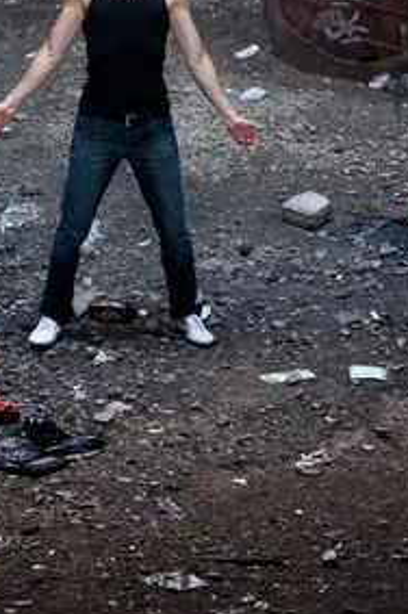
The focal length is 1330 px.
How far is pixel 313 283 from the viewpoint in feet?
18.8

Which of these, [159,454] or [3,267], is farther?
[3,267]

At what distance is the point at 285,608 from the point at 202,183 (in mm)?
3310

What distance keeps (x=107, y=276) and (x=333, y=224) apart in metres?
1.18

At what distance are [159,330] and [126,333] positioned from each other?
131 mm

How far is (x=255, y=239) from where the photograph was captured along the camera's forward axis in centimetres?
612

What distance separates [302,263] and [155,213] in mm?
1121

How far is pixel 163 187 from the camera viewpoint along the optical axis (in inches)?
194

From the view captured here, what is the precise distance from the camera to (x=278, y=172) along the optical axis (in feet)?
22.3

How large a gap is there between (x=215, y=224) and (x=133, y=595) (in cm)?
278

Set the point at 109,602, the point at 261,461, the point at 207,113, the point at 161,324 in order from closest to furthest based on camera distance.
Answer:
the point at 109,602 < the point at 261,461 < the point at 161,324 < the point at 207,113

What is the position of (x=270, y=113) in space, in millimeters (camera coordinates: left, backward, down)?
(-373, -7447, -1083)

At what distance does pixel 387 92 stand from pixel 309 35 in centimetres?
58

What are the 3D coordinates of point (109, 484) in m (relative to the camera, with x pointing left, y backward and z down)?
(0.30, -4.32, 0.57)

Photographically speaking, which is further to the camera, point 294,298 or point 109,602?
point 294,298

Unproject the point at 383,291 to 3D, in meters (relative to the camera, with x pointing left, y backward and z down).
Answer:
(-0.75, -5.65, -0.07)

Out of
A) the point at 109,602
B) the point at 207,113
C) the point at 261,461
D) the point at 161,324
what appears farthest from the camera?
the point at 207,113

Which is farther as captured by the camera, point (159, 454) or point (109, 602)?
point (159, 454)

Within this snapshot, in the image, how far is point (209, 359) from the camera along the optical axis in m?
5.15

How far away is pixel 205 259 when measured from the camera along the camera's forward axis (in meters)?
5.93

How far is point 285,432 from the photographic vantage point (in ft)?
15.4

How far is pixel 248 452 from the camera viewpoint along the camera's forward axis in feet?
14.9

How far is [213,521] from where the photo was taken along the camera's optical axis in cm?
413
